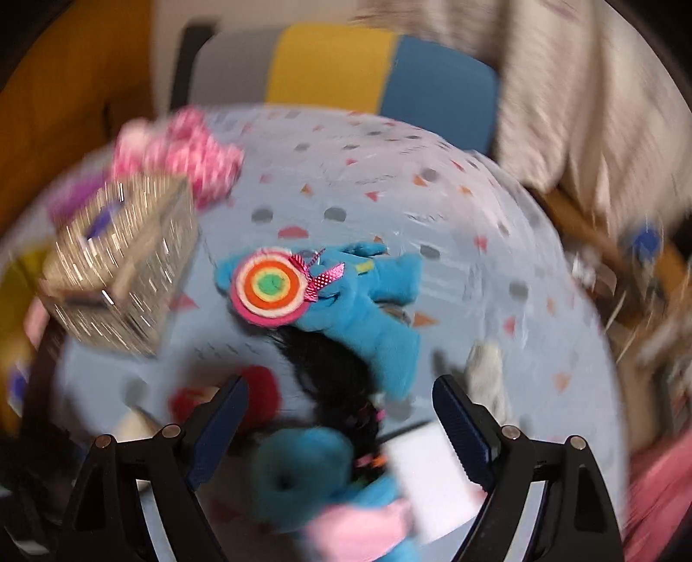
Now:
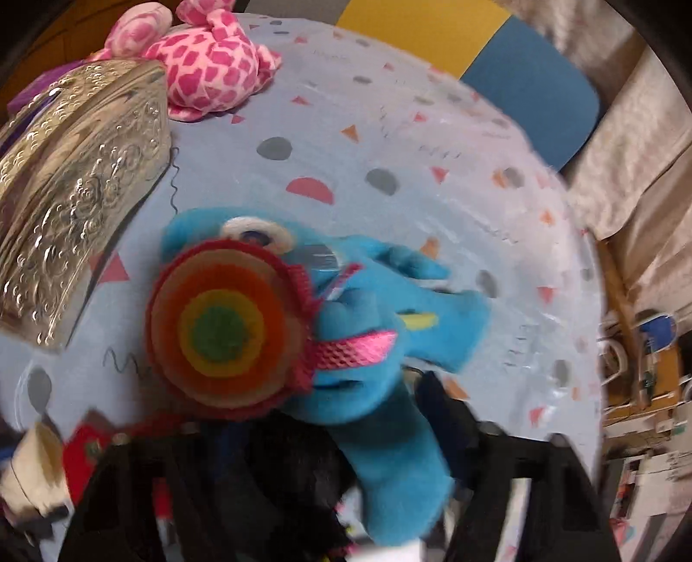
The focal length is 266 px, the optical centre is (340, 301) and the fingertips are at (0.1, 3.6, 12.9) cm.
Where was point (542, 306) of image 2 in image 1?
[481, 252]
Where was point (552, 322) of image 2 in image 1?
[494, 259]
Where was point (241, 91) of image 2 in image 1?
[228, 184]
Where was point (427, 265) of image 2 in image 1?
[370, 244]
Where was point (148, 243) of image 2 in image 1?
[204, 284]
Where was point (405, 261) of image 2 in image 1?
[356, 246]
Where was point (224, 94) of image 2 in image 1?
[219, 189]
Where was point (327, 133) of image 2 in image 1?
[291, 195]
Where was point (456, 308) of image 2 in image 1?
[395, 260]
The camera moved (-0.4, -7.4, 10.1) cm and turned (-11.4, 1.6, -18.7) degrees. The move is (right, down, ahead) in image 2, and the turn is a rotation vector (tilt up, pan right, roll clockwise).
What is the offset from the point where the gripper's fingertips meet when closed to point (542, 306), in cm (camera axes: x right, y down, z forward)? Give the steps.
In image 1: (481, 252)
Lens distortion: large, but it mostly cancels out here
Without the rotation = (481, 252) rotated by (11.4, -1.6, 18.7) degrees = (494, 246)
Shift in y = 246 - 306 = -60 px
Pixels from centre = 246 - 301 = -55 px
Depth = (focal length × move down - pixels from centre × move ahead) / shift = (266 × (-7.4) - (-55) × 10.1) / (-60) = (-1968.4 - (-555.5)) / (-60) = -1412.9 / (-60) = 23.5 cm
Right of the camera ≈ 22.6 cm
Down from the camera ≈ 0.5 cm
Offset = (right, down, depth) - fingertips = (22.6, 0.5, 23.5) - (0.1, 3.6, 12.9) = (22.5, -3.1, 10.6) cm
Would the fingertips close on that exact spot? no
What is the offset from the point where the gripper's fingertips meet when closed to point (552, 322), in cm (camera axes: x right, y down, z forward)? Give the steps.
In image 1: (494, 259)
Lens distortion: large, but it mostly cancels out here
Without the rotation = (494, 259) rotated by (11.4, -1.6, 18.7) degrees = (503, 257)
Shift in y = 257 - 322 = -65 px
Pixels from centre = 257 - 301 = -44 px
Depth = (focal length × move down - pixels from centre × move ahead) / shift = (266 × (-7.4) - (-44) × 10.1) / (-65) = (-1968.4 - (-444.4)) / (-65) = -1524 / (-65) = 23.4 cm
Right of the camera ≈ 24.4 cm
Down from the camera ≈ 2.4 cm
Offset = (right, down, depth) - fingertips = (24.4, 2.4, 23.4) - (0.1, 3.6, 12.9) = (24.3, -1.2, 10.5) cm
Would the fingertips close on that exact spot? no
